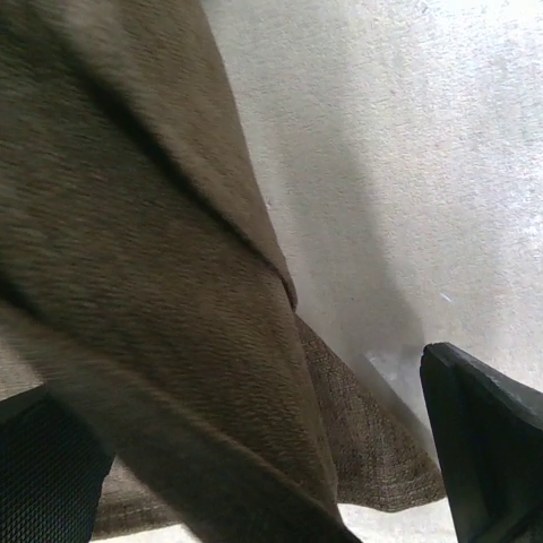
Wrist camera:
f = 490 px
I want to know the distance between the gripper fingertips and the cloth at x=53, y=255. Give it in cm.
The cloth is 7.5 centimetres away.
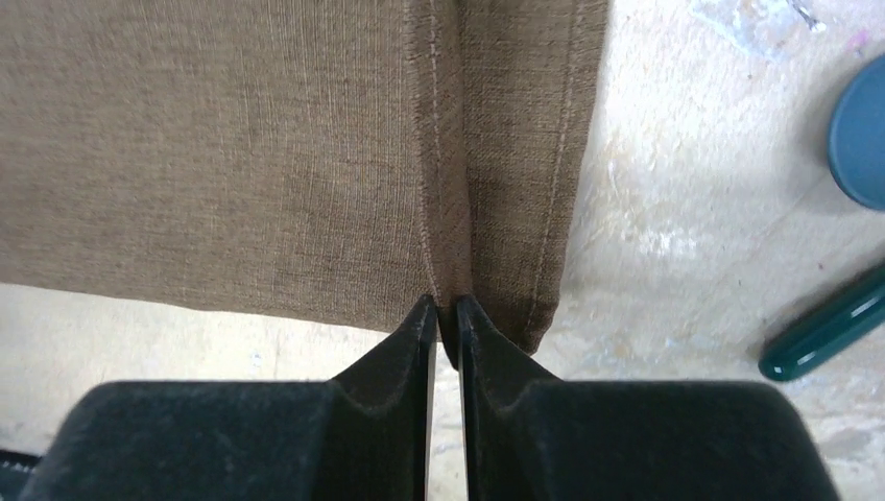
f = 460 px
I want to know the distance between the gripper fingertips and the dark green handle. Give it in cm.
The dark green handle is 13.1 centimetres away.
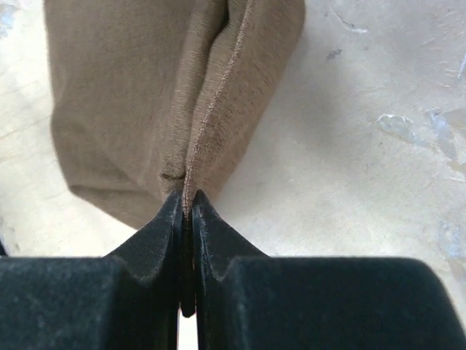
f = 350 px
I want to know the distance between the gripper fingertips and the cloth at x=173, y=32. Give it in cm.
The cloth at x=173, y=32 is 15.7 centimetres away.
